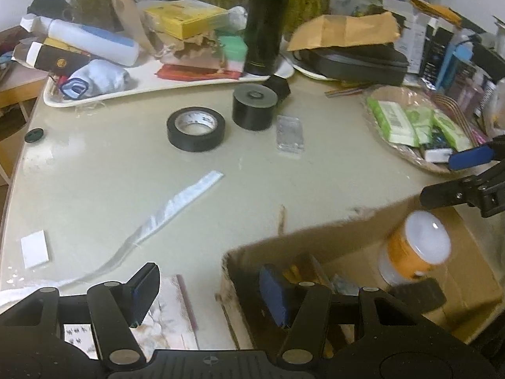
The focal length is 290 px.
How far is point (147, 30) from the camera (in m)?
0.420
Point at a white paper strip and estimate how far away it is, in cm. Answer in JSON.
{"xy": [169, 208], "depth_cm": 28.8}
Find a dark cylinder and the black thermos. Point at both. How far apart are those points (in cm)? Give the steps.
Dark cylinder: pixel (254, 106), depth ≈ 34.8 cm
Black thermos: pixel (265, 8), depth ≈ 38.2 cm
Gap in the image plane ≈ 19.0 cm
Depth gap = 38.2 − 34.8 = 3.4 cm
Total distance = √(gap in the image plane² + depth gap²) = √(19.0² + 3.4²) = 19.3 cm
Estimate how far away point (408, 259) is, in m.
0.206
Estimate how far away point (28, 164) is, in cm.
32.3
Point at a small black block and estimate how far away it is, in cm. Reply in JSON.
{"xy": [417, 295], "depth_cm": 20.8}
